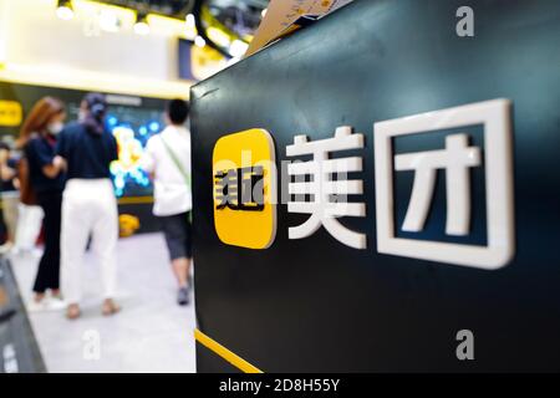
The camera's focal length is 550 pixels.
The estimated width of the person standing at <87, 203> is 38 cm.
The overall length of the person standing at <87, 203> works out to 158 cm.
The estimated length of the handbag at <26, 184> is 38 cm.
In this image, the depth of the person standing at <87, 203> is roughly 396 cm.
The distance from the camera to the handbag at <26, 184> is 433 cm.
